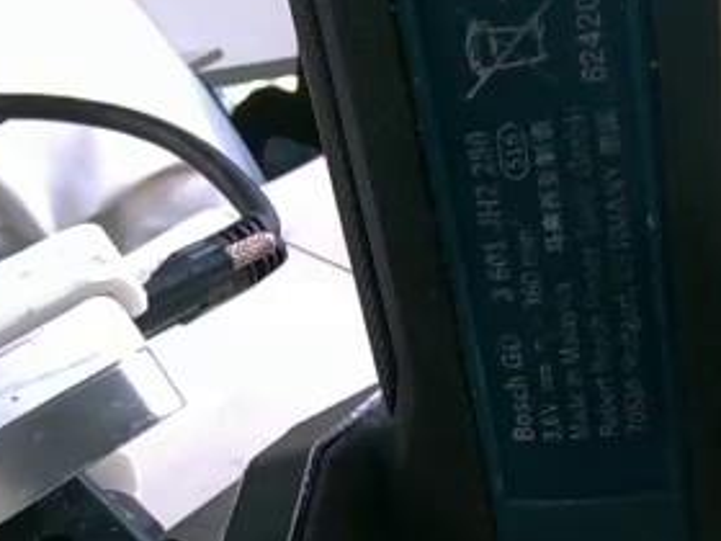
Q1. please estimate depth for point (711, 423)
A1. 6.7 cm

Q2. How much farther from the viewer is point (114, 416) than point (619, 114)?
A2. 7.0 cm

Q3. What is the distance between point (29, 457) and point (114, 416), measured point to point?
A3. 1.3 cm

Q4. camera distance: point (29, 457) less than point (531, 132)? (yes/no)
A4. no

Q5. How far off is point (503, 287) from whoever took this picture?
A5. 6.5 cm

Q6. How far away does point (428, 465) sit from the point where this was shot?
A6. 7.4 cm

